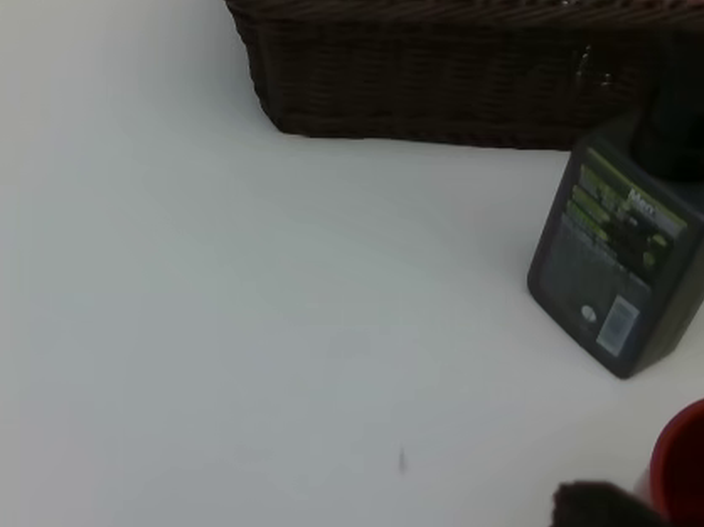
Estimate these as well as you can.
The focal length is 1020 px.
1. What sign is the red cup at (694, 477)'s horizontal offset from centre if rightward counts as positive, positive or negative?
Positive.
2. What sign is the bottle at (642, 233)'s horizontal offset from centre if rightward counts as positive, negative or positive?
Positive.
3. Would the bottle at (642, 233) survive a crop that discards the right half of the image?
No.
